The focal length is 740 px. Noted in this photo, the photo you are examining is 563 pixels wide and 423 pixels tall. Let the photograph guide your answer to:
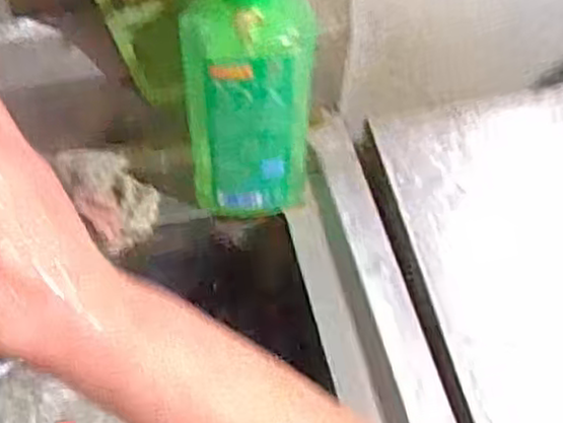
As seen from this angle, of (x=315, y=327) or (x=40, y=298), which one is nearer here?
(x=40, y=298)

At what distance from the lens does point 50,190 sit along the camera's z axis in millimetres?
273

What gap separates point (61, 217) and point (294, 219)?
382 mm

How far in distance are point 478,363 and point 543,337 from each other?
0.06 metres

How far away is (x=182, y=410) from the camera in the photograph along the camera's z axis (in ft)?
0.87

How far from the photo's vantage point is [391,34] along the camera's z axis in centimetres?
70.4

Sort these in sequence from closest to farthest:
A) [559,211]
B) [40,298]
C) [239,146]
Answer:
1. [40,298]
2. [239,146]
3. [559,211]

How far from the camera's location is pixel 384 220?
25.19 inches

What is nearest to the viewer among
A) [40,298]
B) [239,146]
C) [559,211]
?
[40,298]

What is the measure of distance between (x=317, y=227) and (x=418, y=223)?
8.2cm

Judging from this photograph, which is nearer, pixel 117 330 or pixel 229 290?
pixel 117 330

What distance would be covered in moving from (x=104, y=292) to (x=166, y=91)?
40.5cm

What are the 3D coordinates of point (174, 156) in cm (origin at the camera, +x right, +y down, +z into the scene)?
(-9.6, -4.9, 65.8)

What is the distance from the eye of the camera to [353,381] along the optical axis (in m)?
0.56

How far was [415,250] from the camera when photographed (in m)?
0.62

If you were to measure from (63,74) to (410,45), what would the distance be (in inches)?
12.42

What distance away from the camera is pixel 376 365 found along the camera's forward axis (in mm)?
565

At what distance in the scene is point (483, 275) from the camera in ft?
1.99

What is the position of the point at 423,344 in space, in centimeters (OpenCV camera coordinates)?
(10.6, 10.2, 57.3)

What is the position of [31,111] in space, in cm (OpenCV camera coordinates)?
(-21.7, -8.8, 62.7)

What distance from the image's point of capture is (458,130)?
0.68 meters

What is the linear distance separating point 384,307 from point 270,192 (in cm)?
13.4

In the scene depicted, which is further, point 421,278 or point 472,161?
point 472,161
